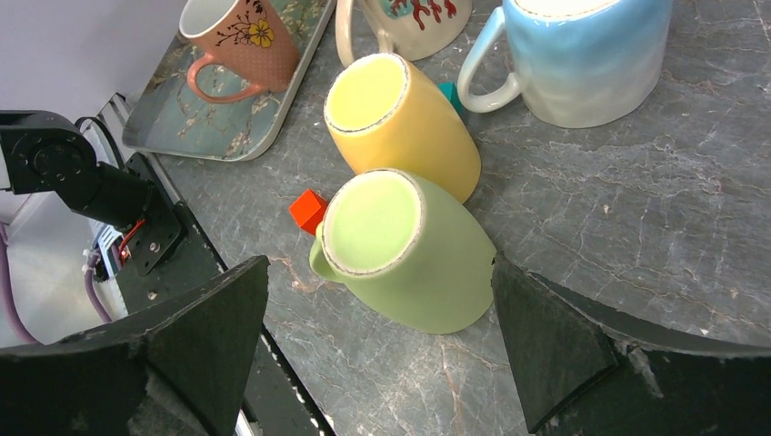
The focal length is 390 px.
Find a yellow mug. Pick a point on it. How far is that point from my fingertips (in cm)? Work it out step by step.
Where the fingertips would meet: at (379, 263), depth ≈ 15.0 cm
Yellow mug: at (395, 124), depth ≈ 21.2 cm
Ahead = object depth - fingertip depth = 21.2 - 15.0 = 6.2 cm
Right of the fingertips ≈ 0.8 cm
Down from the fingertips ≈ -6.8 cm
Total distance = √(ahead² + right² + down²) = √(6.2² + 0.8² + (-6.8)²) = 9.2 cm
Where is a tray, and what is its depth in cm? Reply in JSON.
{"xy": [180, 126], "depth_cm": 50.6}
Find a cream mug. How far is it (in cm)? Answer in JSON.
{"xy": [415, 26], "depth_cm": 32.8}
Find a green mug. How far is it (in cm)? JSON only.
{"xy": [403, 245], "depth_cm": 17.5}
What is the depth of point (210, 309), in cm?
9.9
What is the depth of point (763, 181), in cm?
20.7
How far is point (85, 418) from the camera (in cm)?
6.0
